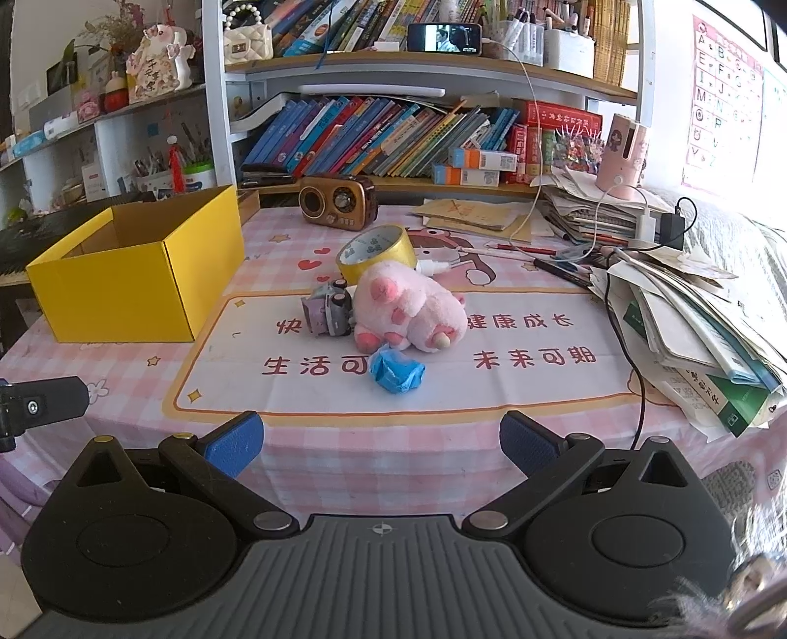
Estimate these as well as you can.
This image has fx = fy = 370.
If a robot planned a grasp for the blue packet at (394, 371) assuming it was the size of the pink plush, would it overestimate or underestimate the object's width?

overestimate

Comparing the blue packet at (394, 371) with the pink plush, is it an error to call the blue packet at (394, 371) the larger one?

yes

